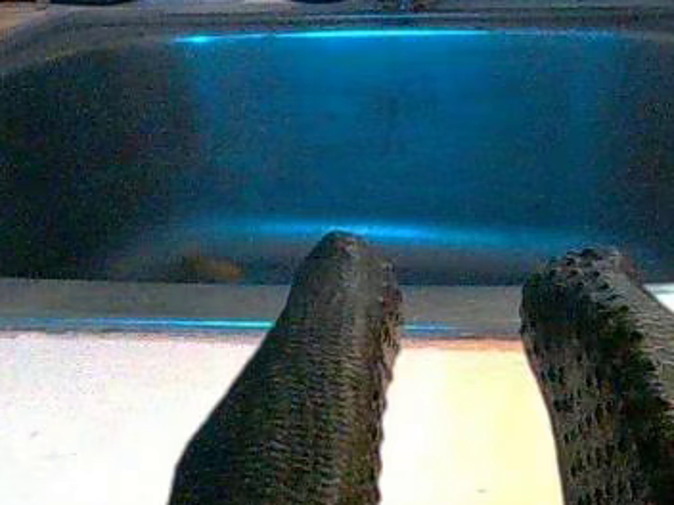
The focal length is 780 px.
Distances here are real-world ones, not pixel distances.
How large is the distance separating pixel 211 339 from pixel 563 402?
0.113 metres

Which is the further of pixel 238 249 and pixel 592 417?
pixel 238 249

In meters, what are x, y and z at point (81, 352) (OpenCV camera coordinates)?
(-0.059, 0.023, 0.185)

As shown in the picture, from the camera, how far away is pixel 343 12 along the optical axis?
1.703 feet

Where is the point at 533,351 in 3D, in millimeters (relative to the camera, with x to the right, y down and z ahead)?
(25, 13, 97)

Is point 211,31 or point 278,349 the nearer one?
point 278,349

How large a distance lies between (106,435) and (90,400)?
0.012 meters

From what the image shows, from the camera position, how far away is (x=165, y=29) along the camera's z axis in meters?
0.529

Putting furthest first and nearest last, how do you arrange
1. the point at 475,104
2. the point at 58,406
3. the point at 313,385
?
the point at 475,104
the point at 58,406
the point at 313,385

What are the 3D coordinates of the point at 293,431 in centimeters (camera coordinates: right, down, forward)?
(-0.3, 1.5, 6.5)

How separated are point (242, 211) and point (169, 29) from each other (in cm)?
13.5

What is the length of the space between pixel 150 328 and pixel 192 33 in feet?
1.236

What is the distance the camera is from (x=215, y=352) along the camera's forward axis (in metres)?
0.181

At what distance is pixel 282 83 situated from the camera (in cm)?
51.9

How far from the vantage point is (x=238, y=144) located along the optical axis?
54.2 centimetres

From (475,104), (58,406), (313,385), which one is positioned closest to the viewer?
(313,385)

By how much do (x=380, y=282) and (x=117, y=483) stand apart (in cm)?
9.0

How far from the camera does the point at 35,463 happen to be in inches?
6.23

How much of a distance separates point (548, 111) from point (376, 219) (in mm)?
142

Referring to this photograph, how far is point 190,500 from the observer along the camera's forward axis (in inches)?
2.54

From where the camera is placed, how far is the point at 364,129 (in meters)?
0.522

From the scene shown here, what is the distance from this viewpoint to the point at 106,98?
0.512 metres

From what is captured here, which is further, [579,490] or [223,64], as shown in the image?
[223,64]
